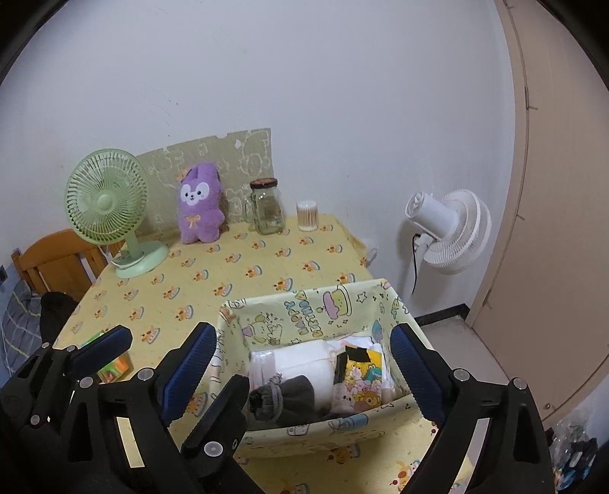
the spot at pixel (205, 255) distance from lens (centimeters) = 54.4
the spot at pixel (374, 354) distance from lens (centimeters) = 23.2
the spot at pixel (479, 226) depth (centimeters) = 51.1
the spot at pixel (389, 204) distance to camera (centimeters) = 75.4
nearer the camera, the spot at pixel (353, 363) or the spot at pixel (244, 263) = spot at pixel (353, 363)
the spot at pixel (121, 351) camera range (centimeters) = 11.6
